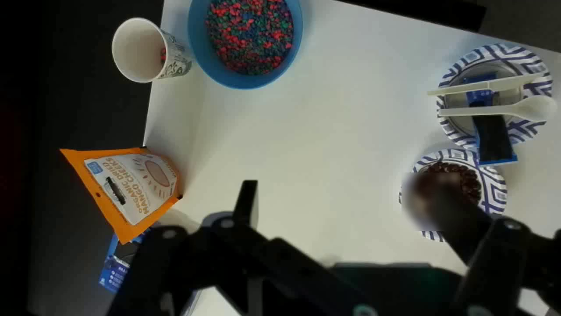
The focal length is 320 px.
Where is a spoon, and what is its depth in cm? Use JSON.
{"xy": [506, 110], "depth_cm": 44.0}
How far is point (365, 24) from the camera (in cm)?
49.5
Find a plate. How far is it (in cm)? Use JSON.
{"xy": [522, 56], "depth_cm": 43.1}
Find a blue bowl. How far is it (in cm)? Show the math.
Location: (245, 82)
Edge pixels: (190, 44), (300, 44)
Size in the image = 300 - 190 = 110 px
Physical size ≈ 16.4 cm
Depth = focal length × physical size / size in the image = 320 × 16.4 / 110 = 47.7 cm
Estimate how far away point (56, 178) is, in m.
0.80
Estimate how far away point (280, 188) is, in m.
0.58
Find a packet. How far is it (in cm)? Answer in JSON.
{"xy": [494, 136], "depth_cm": 44.9}
